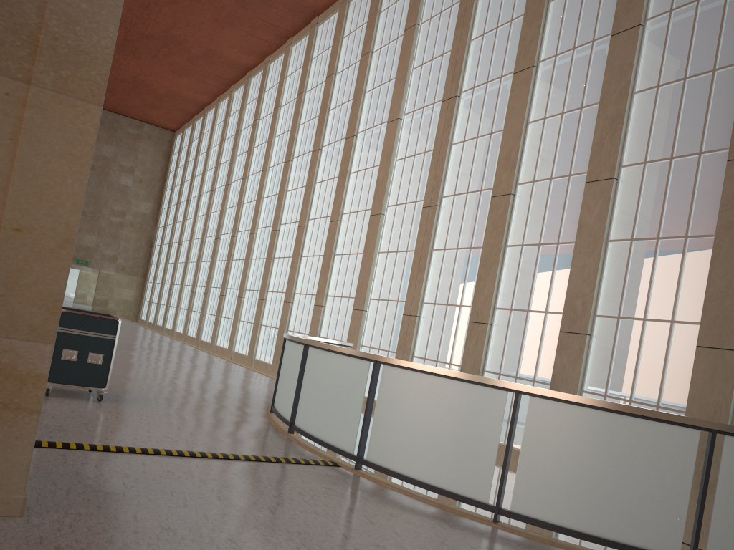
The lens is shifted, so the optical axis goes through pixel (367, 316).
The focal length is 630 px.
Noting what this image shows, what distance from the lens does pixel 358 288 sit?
23023mm

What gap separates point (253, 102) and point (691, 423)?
3650cm

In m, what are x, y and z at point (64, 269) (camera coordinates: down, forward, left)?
(-0.40, 5.35, 2.55)

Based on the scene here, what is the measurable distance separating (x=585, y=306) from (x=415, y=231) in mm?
7904

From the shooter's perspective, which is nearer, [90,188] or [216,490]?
[216,490]

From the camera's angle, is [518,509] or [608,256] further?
[608,256]

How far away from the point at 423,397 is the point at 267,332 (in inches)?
876

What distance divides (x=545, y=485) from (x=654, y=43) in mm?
10929

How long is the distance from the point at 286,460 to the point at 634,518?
4.66m

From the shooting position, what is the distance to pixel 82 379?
11.2 meters

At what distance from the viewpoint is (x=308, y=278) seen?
2732 centimetres

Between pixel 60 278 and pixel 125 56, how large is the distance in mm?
42221

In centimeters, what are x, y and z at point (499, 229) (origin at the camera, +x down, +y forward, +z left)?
(-232, 1693, -355)

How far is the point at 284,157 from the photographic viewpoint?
3245 cm

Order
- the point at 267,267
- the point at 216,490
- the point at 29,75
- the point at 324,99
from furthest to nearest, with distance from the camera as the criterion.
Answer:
1. the point at 267,267
2. the point at 324,99
3. the point at 216,490
4. the point at 29,75

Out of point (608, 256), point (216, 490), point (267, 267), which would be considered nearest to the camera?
point (216, 490)

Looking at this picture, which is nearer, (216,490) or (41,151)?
(41,151)

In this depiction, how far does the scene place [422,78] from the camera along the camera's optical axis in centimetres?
2206

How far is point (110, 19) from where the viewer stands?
5406 millimetres

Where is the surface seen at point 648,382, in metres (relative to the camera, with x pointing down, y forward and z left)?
(1.31, 12.53, -5.56)

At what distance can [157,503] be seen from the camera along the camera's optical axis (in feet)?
20.6

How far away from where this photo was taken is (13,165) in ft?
16.9

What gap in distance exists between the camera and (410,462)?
8780mm
